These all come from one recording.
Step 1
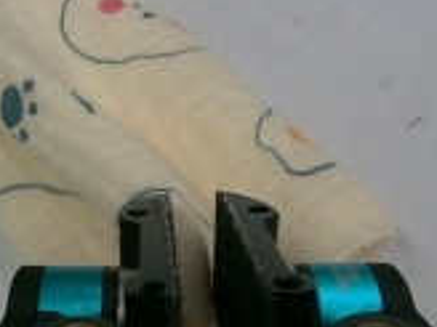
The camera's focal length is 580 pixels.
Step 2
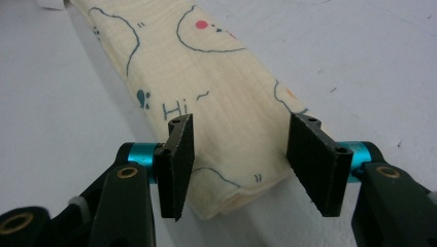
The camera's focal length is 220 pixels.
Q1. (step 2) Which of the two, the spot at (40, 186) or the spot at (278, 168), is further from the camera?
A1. the spot at (40, 186)

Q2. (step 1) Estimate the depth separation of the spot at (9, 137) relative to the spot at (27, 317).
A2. 9.0cm

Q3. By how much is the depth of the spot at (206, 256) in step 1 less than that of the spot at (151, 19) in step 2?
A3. 5.9cm

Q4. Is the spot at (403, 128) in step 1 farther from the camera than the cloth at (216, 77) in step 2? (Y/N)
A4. Y

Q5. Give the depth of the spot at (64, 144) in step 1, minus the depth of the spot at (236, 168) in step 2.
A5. 3.4cm

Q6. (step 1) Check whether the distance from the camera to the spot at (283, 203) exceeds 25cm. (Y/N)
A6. N

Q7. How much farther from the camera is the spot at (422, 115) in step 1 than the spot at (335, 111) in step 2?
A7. 2.8cm

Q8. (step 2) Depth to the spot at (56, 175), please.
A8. 12.8cm

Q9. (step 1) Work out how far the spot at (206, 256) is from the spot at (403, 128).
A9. 6.8cm

